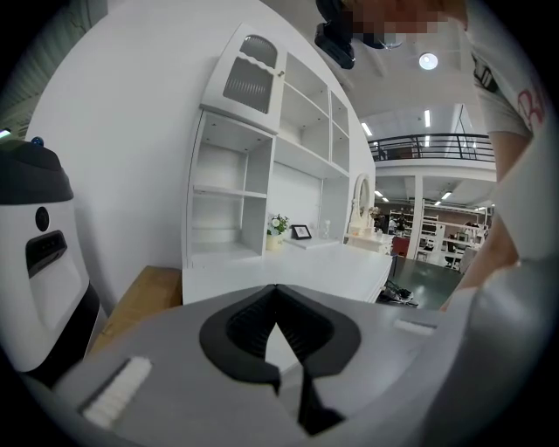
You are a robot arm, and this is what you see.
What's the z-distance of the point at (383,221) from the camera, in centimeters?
428.0
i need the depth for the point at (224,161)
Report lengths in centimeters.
59.2
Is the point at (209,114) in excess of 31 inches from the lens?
no
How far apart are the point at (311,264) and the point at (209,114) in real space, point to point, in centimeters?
64.7
